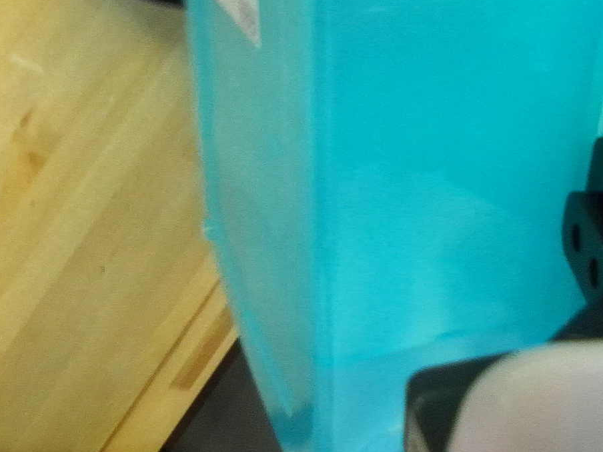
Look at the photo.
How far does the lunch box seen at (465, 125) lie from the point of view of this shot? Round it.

6 in

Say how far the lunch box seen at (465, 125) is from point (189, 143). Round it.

14 in

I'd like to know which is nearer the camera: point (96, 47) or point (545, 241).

point (545, 241)

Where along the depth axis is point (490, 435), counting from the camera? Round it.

3 in

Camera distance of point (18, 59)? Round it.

15 in

